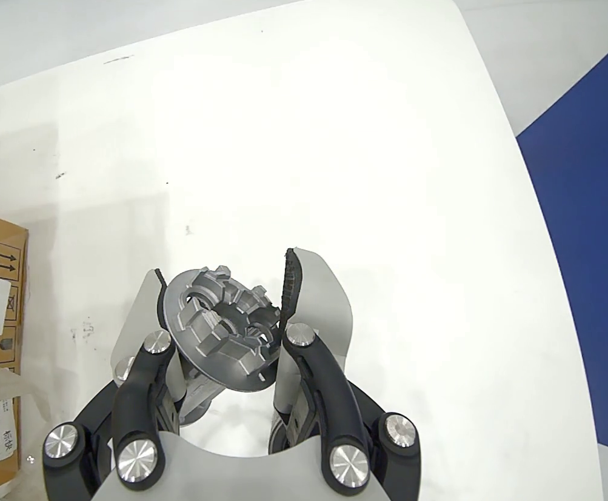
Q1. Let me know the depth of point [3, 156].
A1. approximately 26.9 centimetres

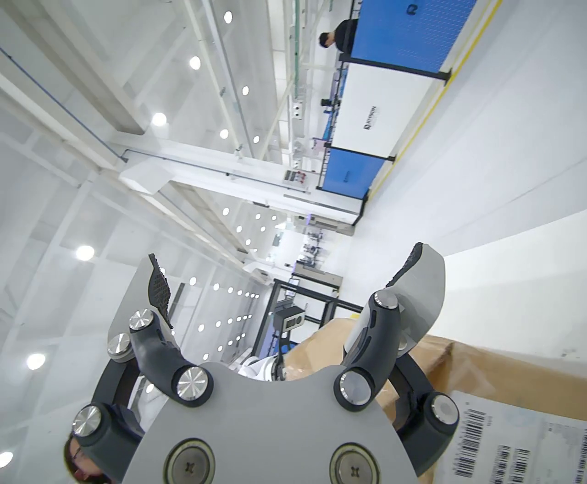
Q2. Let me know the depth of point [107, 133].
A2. approximately 344.9 centimetres

